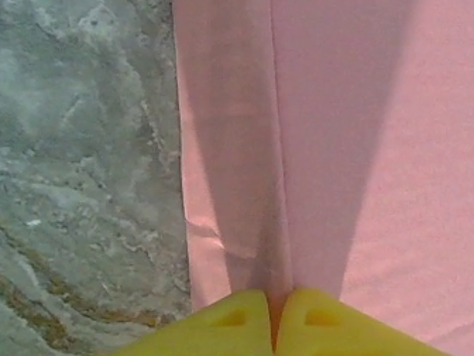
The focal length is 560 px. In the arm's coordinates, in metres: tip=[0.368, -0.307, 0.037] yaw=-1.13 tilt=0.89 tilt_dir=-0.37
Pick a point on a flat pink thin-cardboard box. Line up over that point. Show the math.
Flat pink thin-cardboard box: at (466, 89)
Going straight down, the gripper lands at: (194, 303)
Gap right in the picture ≈ 0.051 m
Gap up in the picture ≈ 0.045 m
Picture right, in the arm's axes = (cos(yaw), sin(yaw)) = (cos(-1.13), sin(-1.13)) = (0.427, -0.904)
Picture up, in the arm's axes = (-sin(yaw), cos(yaw)) = (0.904, 0.427)
Move = gap right × picture right + gap up × picture up = 0.051 × (0.427, -0.904) + 0.045 × (0.904, 0.427) = (0.062, -0.027) m
Goal = tip + move = (0.368, -0.307) + (0.062, -0.027) = (0.430, -0.334) m
Distance to move = √(0.062² + (-0.027)²) = 0.068 m
Lined up to begin with (within 0.02 m)? 0.068 ≥ 0.02, so no
